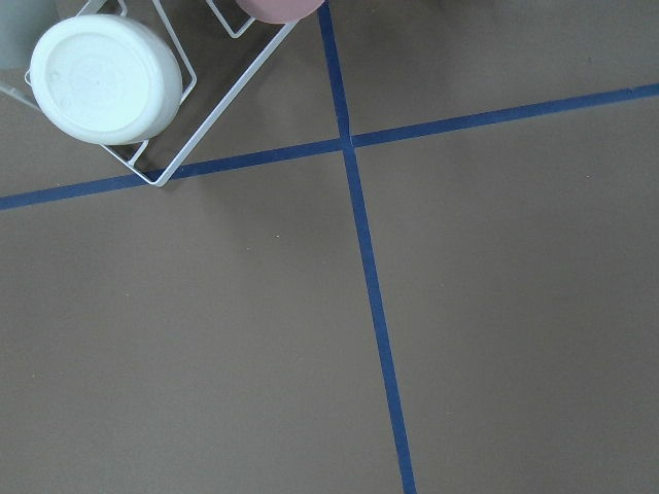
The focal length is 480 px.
Is distance camera to the cup rack @ <226, 104> smaller than 0.2 m? Answer yes or no. No.
Estimate how far the point at <49, 154> lies from the cup rack @ <226, 104> in the physical scene. Around 0.144 m.
Distance of the point at <497, 353> from the lens? Around 0.383 m.
Do you think the point at <64, 62> or the point at <309, 38> is closer to the camera? The point at <64, 62>.
Give me the direct distance from the point at <403, 402> to the point at <480, 258>. Around 0.131 m.
